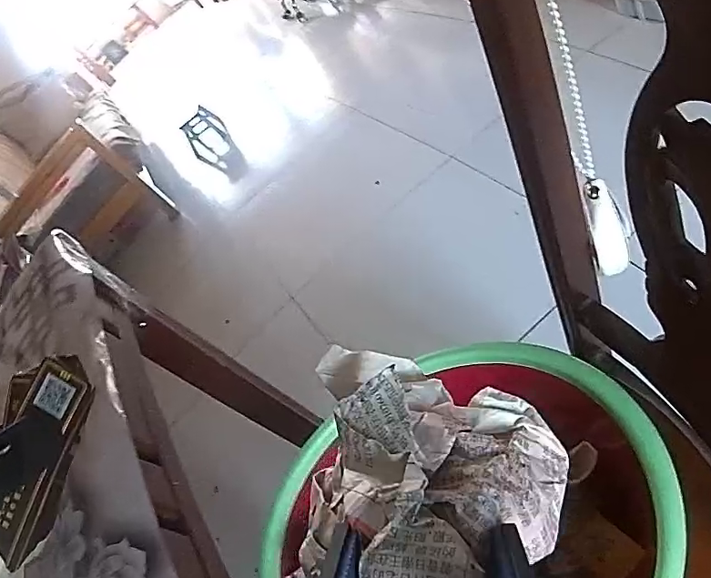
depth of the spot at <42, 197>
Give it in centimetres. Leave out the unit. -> 200
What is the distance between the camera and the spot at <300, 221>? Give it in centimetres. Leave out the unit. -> 176
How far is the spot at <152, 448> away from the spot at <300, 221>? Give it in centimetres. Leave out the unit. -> 137
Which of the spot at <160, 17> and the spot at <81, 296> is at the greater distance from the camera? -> spot at <160, 17>
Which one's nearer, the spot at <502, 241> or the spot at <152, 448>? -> spot at <152, 448>
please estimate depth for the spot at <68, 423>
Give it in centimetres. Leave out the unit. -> 18
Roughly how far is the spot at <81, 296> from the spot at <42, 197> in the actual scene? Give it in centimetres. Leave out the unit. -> 179
